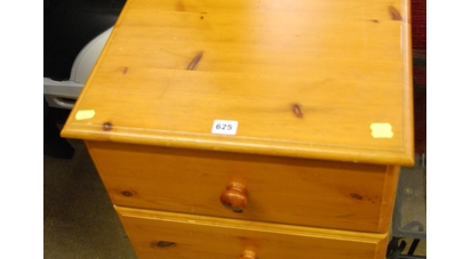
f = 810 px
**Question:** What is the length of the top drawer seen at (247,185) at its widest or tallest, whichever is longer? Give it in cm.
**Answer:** 43 centimetres

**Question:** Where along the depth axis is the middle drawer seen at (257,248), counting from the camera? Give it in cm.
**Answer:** 127 centimetres

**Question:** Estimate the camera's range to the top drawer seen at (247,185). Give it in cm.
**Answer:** 116 centimetres

